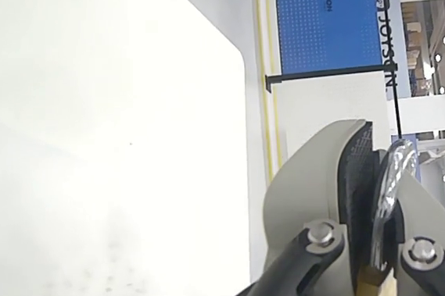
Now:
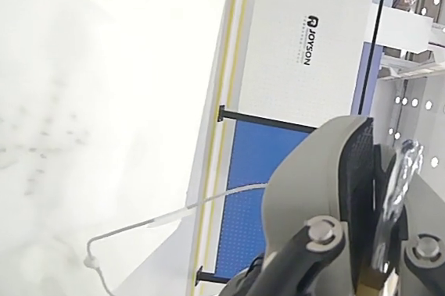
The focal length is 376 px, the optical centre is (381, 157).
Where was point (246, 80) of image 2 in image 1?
hidden
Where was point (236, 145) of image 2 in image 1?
hidden
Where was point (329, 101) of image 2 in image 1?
hidden
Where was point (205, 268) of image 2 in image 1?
out of view
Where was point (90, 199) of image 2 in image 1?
out of view
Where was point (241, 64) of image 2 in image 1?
hidden
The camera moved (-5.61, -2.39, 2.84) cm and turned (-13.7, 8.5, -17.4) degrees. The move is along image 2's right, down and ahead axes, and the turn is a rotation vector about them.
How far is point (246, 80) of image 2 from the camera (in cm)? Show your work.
In image 1: hidden, so can't triangulate
Estimated depth ≈ 294.9 cm
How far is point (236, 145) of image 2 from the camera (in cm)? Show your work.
In image 1: hidden, so can't triangulate
Estimated depth ≈ 308.8 cm
